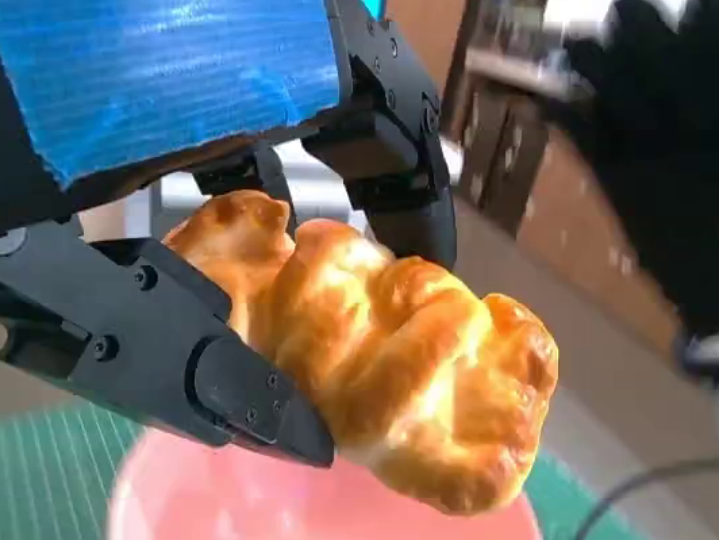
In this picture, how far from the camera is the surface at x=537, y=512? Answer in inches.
Roughly 15.2 in.
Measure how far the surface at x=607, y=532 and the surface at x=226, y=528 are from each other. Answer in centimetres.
Close to 27.0 cm.
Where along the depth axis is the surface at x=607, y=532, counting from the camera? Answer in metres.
Roughly 0.379 m from the viewpoint.
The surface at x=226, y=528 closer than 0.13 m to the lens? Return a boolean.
false
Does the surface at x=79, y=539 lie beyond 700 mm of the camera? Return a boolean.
false
